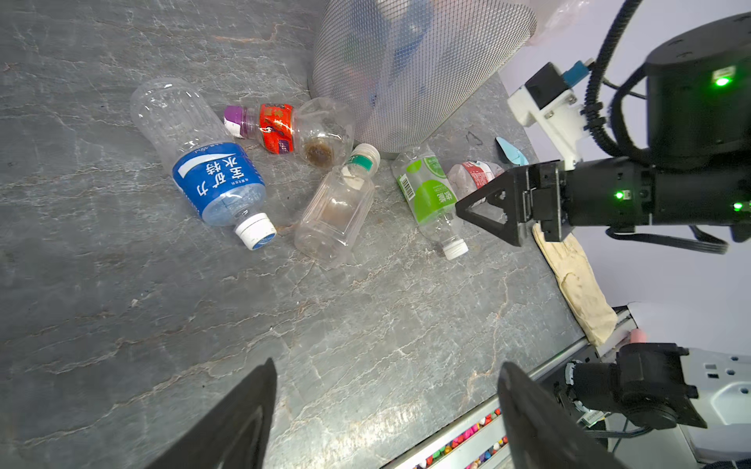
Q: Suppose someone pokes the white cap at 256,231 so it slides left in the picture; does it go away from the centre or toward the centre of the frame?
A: away from the centre
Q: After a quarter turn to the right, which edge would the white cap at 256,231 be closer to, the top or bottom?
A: top
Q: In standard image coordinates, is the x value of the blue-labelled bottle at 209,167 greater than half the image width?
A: no
